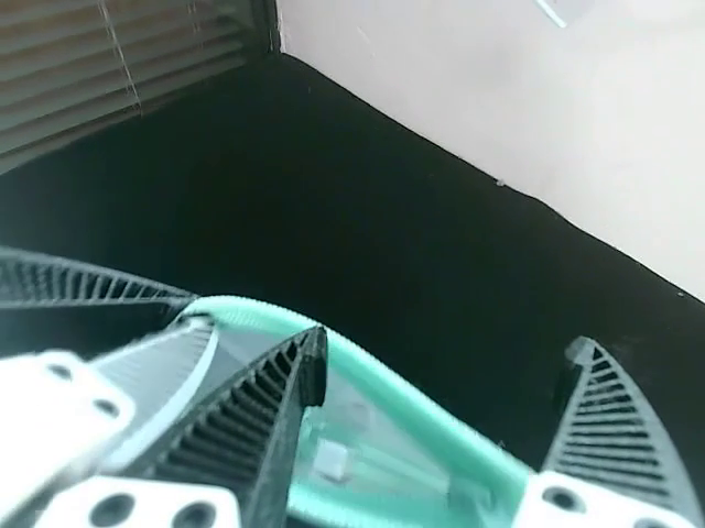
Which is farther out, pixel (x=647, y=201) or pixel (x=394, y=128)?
Pixel (x=394, y=128).
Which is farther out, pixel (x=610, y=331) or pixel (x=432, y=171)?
Pixel (x=432, y=171).
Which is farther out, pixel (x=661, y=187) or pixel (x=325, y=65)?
Pixel (x=325, y=65).
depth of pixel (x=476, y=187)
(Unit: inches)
Roughly 19.6 inches.
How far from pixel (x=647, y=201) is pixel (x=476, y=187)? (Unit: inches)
Roughly 6.4 inches.
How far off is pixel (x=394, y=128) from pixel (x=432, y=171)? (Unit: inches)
Roughly 3.2 inches.
